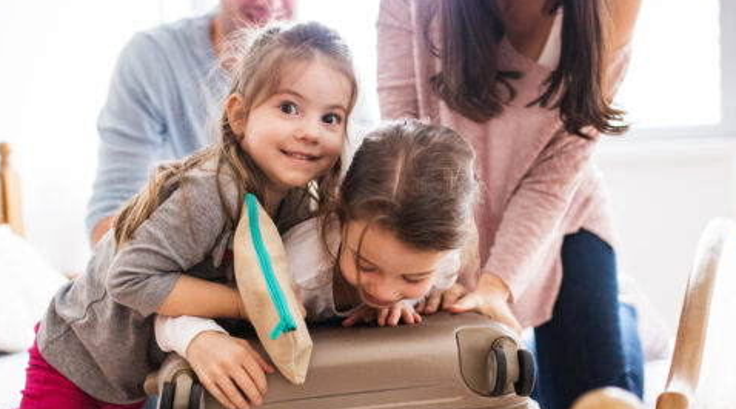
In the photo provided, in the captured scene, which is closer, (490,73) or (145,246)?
(145,246)

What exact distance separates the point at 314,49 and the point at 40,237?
191 centimetres

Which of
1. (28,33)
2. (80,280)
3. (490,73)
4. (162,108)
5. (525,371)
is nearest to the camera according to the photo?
(525,371)

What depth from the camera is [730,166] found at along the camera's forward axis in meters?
2.70

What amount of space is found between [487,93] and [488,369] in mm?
604

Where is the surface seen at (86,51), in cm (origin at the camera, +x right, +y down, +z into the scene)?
(-97, -53, 285)

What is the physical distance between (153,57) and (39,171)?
106 centimetres

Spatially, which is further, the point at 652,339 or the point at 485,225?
the point at 652,339

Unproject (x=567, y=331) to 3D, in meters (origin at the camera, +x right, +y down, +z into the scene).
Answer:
(0.36, 0.23, 1.51)

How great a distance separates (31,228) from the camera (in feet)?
8.61

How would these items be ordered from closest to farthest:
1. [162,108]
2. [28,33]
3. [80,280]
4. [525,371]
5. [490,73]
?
[525,371]
[80,280]
[490,73]
[162,108]
[28,33]

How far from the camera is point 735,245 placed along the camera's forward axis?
126 centimetres

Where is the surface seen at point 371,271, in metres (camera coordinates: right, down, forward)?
(0.00, 0.08, 1.01)

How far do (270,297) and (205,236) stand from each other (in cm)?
14

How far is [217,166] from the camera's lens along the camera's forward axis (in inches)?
40.3

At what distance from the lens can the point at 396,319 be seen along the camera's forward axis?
39.1 inches

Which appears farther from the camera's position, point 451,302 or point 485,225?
point 485,225

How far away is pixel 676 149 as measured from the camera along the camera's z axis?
274cm

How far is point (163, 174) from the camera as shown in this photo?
3.38ft

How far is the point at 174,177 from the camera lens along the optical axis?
1024mm

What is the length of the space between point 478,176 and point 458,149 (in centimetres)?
41

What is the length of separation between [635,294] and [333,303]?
1136 mm

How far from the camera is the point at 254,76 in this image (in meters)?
1.05
